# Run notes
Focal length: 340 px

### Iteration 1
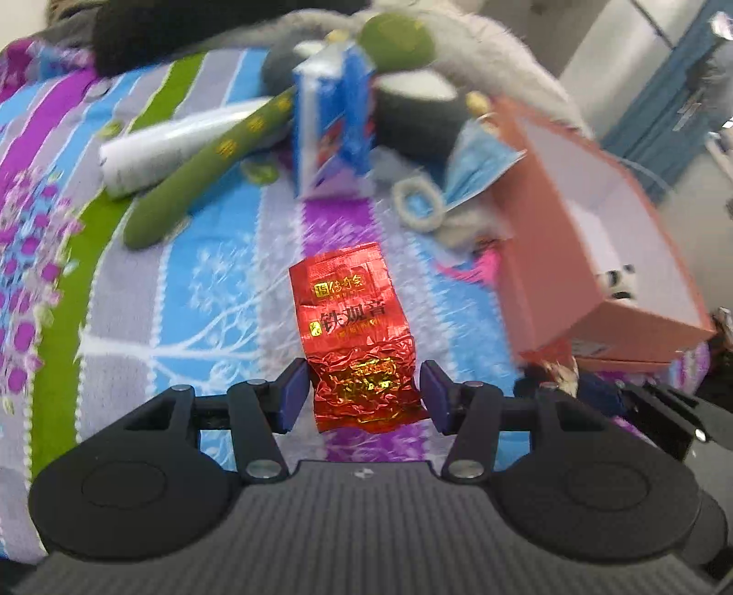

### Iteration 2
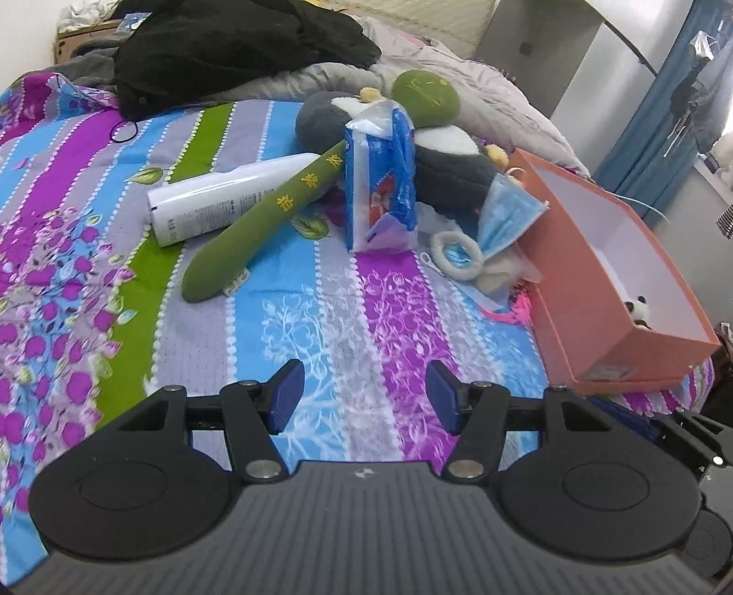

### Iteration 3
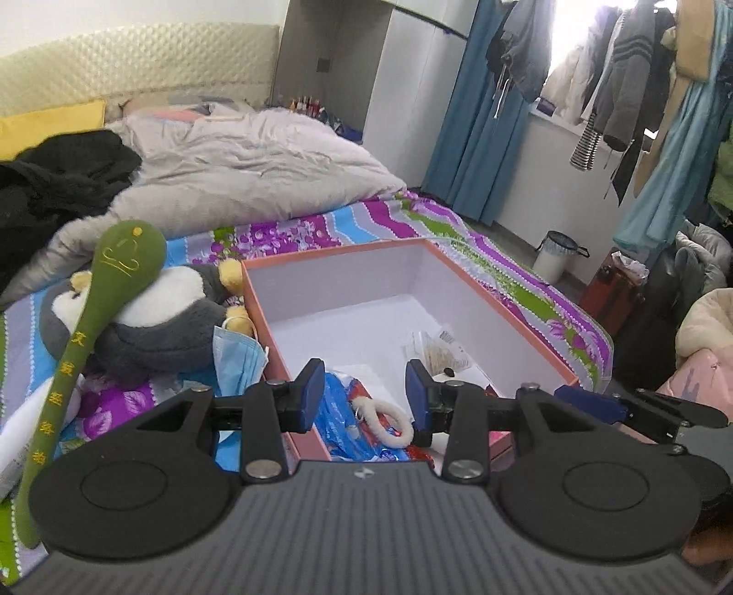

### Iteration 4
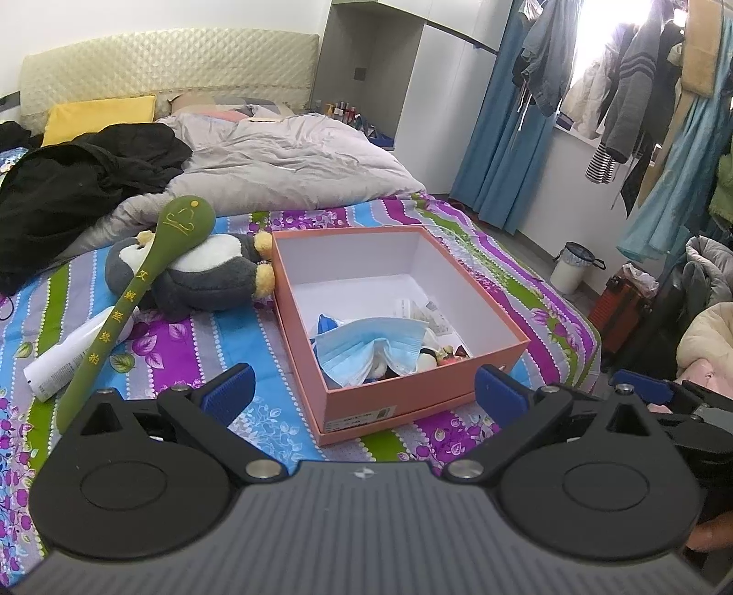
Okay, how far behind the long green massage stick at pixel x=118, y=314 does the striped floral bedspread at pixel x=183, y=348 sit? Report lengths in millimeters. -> 77
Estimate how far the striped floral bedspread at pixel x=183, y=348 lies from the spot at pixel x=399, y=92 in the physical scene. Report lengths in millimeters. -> 1985
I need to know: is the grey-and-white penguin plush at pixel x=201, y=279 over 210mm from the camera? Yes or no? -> Yes.
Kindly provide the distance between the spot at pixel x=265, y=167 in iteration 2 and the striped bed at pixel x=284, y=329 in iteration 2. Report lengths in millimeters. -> 175
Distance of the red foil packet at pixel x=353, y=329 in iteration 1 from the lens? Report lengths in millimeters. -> 157
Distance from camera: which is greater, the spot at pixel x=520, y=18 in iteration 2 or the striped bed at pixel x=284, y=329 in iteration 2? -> spot at pixel x=520, y=18 in iteration 2
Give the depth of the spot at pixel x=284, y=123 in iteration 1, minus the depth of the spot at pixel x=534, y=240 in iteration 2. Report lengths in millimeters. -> -83
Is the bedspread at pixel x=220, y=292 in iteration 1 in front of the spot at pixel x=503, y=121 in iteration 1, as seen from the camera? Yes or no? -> Yes.
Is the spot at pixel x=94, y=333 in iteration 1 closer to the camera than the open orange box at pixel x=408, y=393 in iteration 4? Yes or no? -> Yes.
